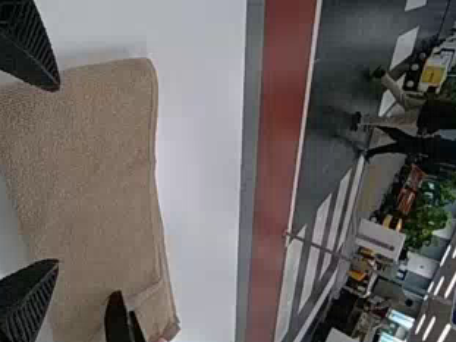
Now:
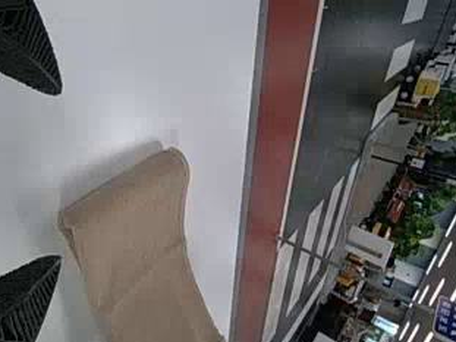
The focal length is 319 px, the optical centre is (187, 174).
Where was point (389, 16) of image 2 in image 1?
[392, 4]
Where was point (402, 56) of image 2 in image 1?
[406, 44]
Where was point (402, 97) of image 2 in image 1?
[408, 86]
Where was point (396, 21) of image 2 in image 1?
[399, 9]
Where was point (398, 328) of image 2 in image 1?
[413, 321]
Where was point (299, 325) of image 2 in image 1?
[312, 321]
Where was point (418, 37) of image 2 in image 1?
[423, 24]
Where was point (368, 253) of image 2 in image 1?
[380, 246]
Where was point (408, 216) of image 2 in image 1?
[419, 207]
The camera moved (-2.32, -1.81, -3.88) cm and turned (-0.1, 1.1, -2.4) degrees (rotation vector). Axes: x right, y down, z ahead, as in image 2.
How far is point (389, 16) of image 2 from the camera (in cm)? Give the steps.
In image 1: (392, 4)
Lens distortion: small
Corrected for the turn = (392, 4) rotated by (0.1, -1.1, 2.4) degrees = (390, 14)
Disparity in y = 14 - 16 = -2 px, too small to triangulate
Depth ≈ 437.2 cm
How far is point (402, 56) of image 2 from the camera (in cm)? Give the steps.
In image 1: (406, 44)
Lens distortion: small
Corrected for the turn = (406, 44) rotated by (0.1, -1.1, 2.4) degrees = (402, 54)
Disparity in y = 54 - 56 = -2 px, too small to triangulate
Depth ≈ 595.6 cm
